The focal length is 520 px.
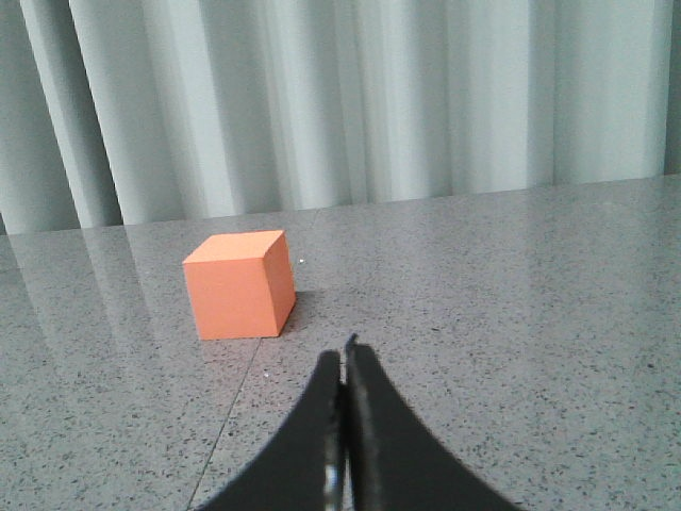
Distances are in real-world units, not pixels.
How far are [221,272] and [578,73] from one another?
1.756 ft

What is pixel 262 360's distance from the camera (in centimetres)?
35.2

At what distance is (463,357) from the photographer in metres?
0.326

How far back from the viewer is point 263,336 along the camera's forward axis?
0.384 meters

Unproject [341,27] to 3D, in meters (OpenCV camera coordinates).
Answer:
(0.005, -0.270, 0.660)

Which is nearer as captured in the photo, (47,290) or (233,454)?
(233,454)

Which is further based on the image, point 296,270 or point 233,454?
point 296,270

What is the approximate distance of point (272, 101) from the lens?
702 mm

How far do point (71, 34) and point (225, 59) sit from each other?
214 millimetres

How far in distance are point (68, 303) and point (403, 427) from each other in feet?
1.577

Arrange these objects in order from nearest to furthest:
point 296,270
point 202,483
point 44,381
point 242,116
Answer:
point 202,483
point 44,381
point 296,270
point 242,116

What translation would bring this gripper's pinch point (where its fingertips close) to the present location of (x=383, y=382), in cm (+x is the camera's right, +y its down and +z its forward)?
(0.5, -0.7, -2.1)

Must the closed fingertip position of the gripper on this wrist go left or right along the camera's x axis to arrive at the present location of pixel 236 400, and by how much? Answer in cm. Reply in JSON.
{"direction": "left", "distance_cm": 6.2}

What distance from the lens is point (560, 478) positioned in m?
0.230

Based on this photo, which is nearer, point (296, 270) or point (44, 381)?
point (44, 381)

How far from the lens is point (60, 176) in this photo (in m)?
0.773

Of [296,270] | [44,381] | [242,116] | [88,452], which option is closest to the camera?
[88,452]

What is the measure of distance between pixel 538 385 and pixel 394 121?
17.81 inches

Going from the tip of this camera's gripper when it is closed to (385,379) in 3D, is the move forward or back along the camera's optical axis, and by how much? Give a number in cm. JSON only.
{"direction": "back", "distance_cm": 1.9}

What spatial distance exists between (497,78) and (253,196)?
355 mm

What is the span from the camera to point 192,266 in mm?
370

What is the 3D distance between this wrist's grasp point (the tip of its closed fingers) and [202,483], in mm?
171

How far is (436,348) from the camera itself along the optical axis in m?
0.339

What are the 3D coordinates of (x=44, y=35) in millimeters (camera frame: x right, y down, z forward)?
(-374, -265, 674)

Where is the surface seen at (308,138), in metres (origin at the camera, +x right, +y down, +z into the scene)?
(-0.038, -0.138, 0.692)

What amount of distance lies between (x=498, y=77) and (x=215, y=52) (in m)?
0.355

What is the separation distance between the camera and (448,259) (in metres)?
0.483
